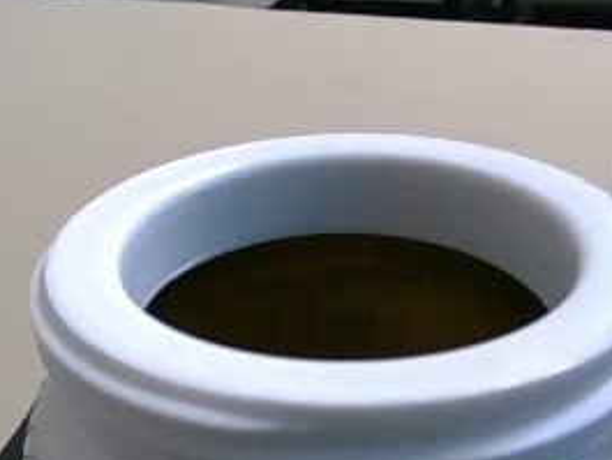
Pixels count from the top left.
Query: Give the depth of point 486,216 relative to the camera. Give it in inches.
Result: 3.8 in.
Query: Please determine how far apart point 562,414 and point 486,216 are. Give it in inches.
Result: 1.2 in.
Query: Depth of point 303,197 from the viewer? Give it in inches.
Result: 4.0 in.
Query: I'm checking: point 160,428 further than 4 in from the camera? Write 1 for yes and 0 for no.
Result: 0
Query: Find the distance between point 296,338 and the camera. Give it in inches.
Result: 4.2 in.
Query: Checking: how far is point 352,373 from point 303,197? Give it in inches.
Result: 1.4 in.
